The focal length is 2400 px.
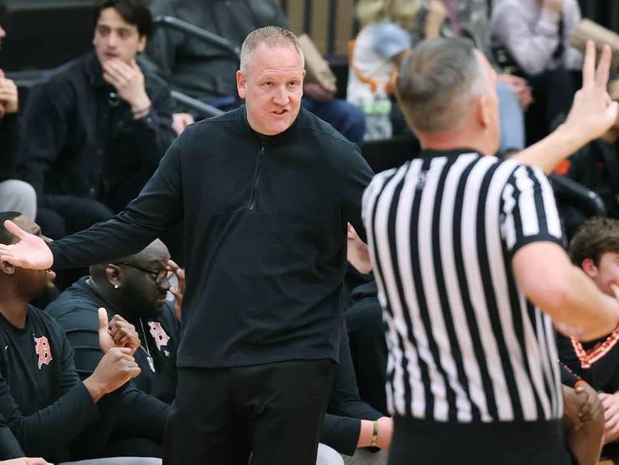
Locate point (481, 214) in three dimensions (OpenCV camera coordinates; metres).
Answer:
(0.36, -0.04, 5.07)

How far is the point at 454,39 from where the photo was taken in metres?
5.38

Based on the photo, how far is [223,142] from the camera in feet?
23.0

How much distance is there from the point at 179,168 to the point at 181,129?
584cm

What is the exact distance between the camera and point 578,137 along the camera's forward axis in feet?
18.5

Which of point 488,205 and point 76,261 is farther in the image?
point 76,261

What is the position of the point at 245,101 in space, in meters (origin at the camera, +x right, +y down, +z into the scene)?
(-0.19, -0.39, 7.16)

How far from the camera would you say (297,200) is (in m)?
6.82

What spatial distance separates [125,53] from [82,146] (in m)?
0.58

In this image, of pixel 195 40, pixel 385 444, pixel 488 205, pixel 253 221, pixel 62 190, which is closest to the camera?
pixel 488 205

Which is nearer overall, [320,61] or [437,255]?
[437,255]

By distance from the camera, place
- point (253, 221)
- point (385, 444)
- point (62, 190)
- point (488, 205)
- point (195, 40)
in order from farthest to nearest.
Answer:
point (195, 40), point (62, 190), point (385, 444), point (253, 221), point (488, 205)

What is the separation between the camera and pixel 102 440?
8717 millimetres

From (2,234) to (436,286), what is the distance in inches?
132

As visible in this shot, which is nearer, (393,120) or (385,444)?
(385,444)

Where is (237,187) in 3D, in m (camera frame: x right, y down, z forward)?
(-0.21, -0.13, 6.86)

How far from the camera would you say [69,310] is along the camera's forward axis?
30.4 feet

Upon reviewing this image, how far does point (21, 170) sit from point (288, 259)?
5.17m

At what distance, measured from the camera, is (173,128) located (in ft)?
41.7

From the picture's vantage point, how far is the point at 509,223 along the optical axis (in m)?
4.98

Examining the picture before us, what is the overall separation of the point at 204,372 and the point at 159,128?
543 cm

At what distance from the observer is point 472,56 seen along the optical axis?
5.28m

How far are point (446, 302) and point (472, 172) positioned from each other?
0.29 metres
